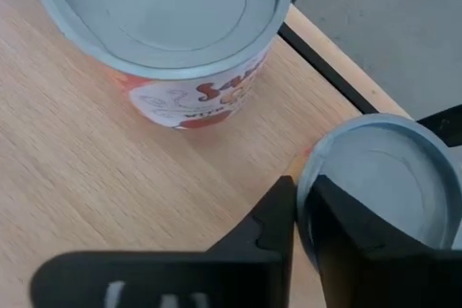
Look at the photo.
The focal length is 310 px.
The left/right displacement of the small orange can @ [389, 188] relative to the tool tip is 1.2 in to the right.
